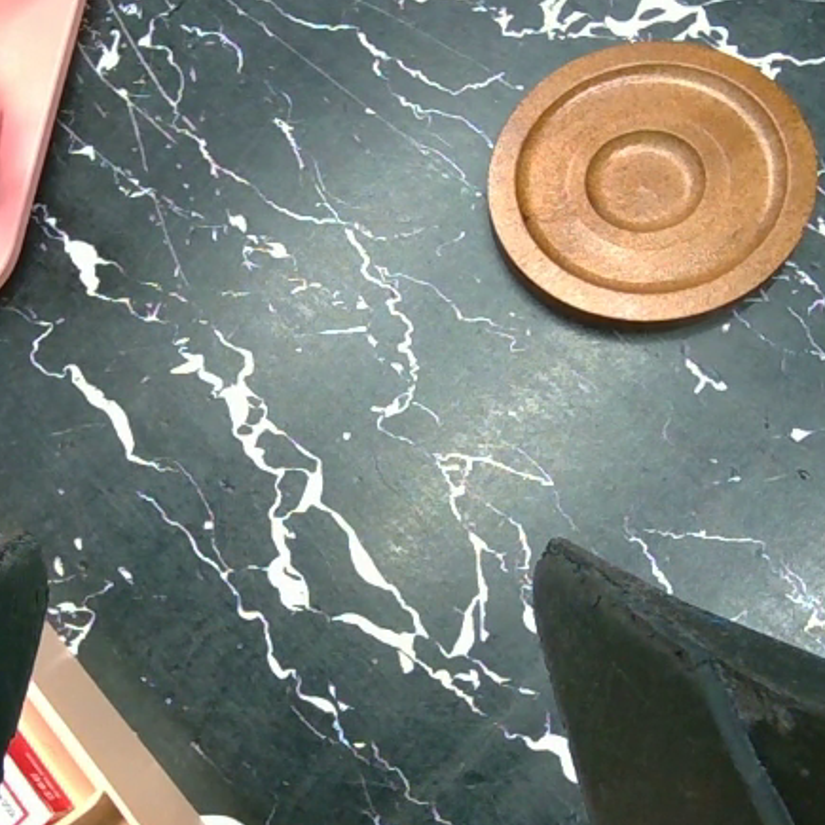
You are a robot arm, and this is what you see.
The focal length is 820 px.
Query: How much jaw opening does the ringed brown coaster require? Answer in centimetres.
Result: 10.8 cm
